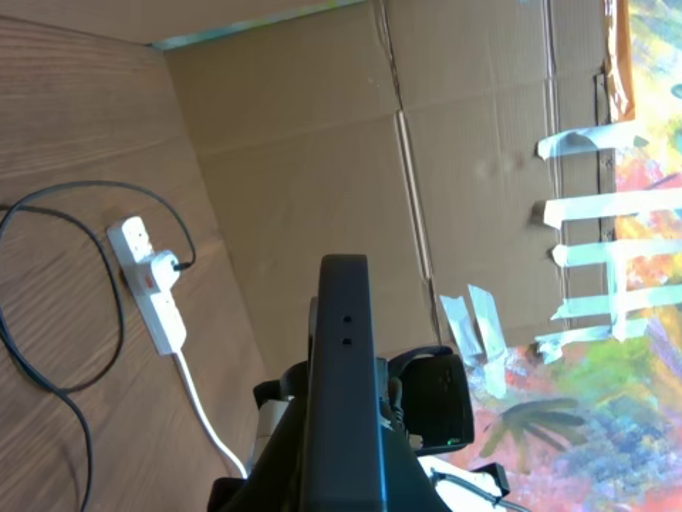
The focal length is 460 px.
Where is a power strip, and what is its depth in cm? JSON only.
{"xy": [138, 258], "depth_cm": 62.8}
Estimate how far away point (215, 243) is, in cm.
98.4
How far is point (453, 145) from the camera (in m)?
0.950
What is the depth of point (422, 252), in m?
1.037
